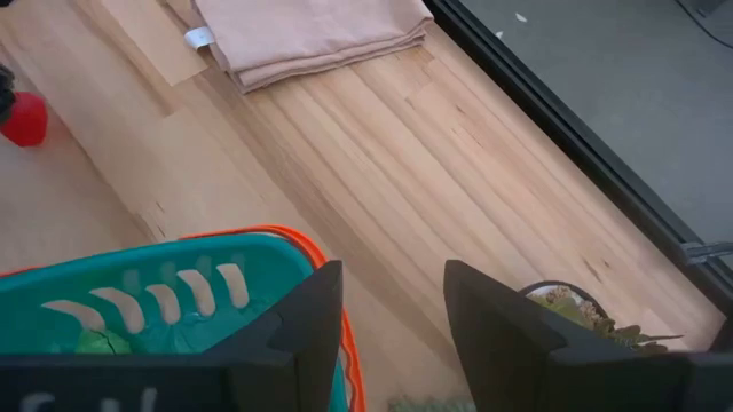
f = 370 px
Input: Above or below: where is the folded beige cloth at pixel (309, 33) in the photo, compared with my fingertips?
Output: above
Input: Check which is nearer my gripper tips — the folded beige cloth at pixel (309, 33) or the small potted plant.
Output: small potted plant
